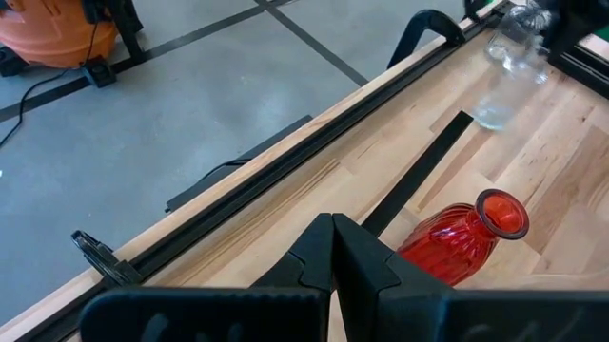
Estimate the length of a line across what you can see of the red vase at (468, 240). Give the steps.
Actual size ≈ 4.7 cm
Endpoints: (445, 209), (484, 261)
Size in pixels = √((484 - 445)² + (261 - 209)²) = 65 px
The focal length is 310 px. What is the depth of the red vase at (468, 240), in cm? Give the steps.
Distance from the camera = focal length × actual size / size in pixels = 310 × 4.7 / 65 = 22.4 cm
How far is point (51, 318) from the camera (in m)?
0.26
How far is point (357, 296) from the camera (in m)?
0.07
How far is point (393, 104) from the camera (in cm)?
46.2
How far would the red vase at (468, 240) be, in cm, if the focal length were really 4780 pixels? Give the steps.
Distance from the camera = focal length × actual size / size in pixels = 4780 × 4.7 / 65 = 345.6 cm
